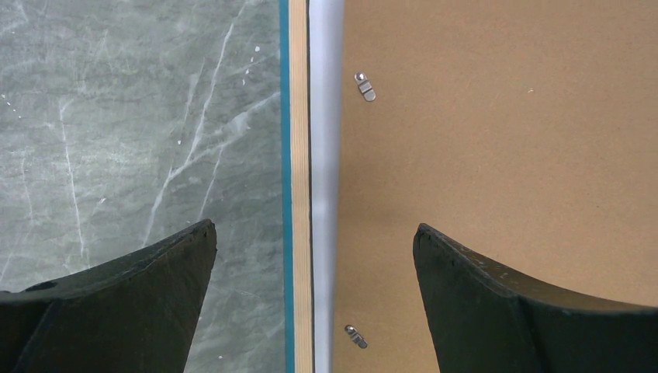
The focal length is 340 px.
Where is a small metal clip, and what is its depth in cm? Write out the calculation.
Location: (364, 85)
Endpoints: (357, 72), (372, 100)
Span in pixels = √((372 − 357)² + (100 − 72)²) = 32 px
Actual span ≈ 2.3 cm
Distance from the camera = focal length × actual span ÷ span in pixels = 340 × 2.3 ÷ 32 = 24.4 cm
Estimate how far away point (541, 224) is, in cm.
24.1
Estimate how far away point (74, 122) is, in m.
0.21
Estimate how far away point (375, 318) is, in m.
0.26
